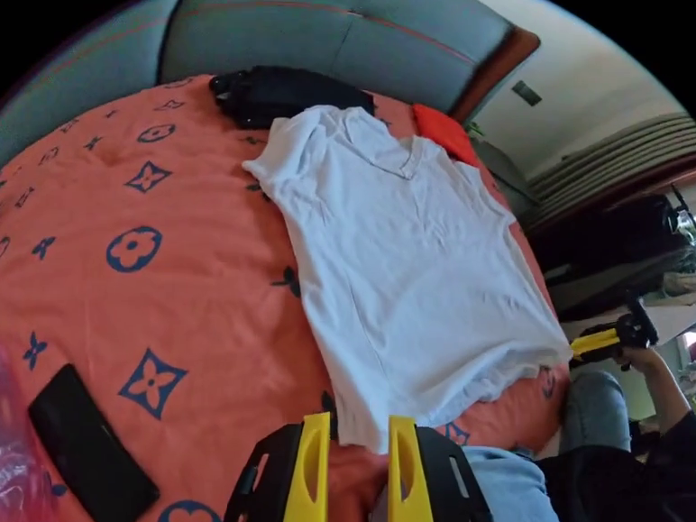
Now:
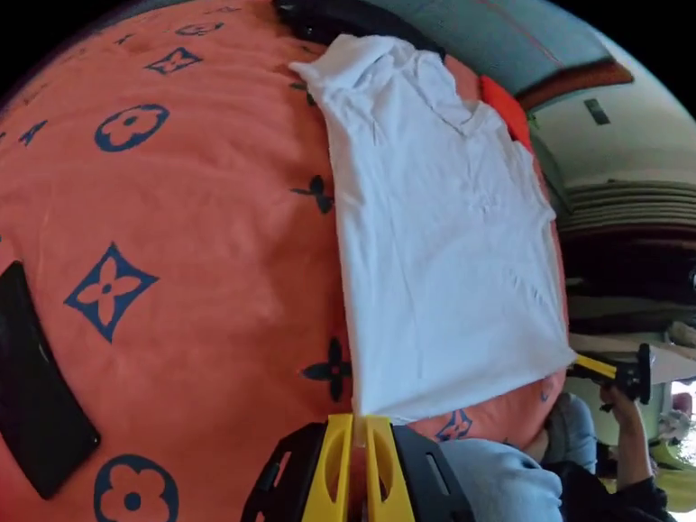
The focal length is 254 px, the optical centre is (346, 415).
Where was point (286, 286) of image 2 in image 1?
[281, 361]
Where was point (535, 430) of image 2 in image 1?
[547, 428]
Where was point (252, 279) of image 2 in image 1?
[256, 360]
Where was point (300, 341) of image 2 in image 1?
[299, 400]
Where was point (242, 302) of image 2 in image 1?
[252, 379]
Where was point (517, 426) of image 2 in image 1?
[525, 429]
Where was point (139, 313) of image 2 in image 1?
[178, 397]
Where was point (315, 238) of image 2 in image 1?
[296, 318]
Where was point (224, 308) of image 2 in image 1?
[239, 386]
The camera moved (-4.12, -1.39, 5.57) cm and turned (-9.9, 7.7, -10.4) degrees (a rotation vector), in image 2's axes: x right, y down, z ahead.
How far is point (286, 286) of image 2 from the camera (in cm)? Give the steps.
In image 1: (281, 361)
Lens distortion: too large to triangulate
Estimated depth: about 19.1 cm
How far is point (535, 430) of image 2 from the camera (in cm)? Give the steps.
In image 1: (547, 428)
Lens distortion: too large to triangulate
Estimated depth: about 49.0 cm
